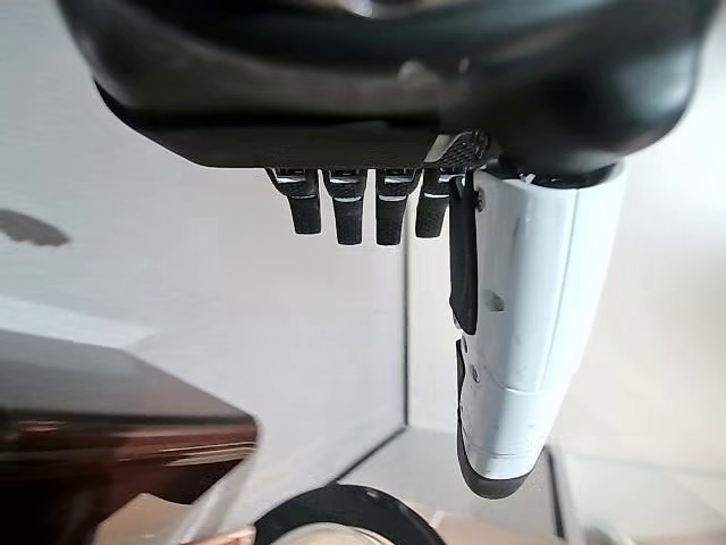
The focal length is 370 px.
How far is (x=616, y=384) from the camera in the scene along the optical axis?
4.236ft

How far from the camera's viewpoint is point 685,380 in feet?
4.01

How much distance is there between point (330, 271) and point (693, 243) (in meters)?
1.17

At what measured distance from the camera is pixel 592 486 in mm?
1272

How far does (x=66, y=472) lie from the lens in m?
0.31

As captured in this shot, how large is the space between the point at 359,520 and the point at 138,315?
523mm

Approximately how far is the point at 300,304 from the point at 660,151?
1.22 m

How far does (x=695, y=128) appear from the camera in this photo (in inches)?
43.90

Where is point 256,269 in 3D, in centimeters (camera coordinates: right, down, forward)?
(-29.3, 0.4, 92.2)

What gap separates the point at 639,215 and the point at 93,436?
1453 millimetres

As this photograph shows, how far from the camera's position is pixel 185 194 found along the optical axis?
2.500 ft

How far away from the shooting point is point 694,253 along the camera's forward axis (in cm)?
116.9

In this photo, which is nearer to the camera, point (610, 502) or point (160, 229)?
point (160, 229)

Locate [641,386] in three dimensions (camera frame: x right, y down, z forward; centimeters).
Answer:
(92.8, 40.9, 126.7)

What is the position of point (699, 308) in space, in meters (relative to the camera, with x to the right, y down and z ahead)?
(1.060, 0.130, 1.186)

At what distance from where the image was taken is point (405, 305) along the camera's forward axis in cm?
162.9

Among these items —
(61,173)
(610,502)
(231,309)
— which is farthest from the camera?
(610,502)

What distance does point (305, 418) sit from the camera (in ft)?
3.49

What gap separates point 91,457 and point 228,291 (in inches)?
21.58

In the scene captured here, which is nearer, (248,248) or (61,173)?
(61,173)

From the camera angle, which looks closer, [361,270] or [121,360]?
[121,360]

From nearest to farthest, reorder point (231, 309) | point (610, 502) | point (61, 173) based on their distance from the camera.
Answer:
point (61, 173) → point (231, 309) → point (610, 502)

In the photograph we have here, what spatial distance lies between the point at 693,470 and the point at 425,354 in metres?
0.98
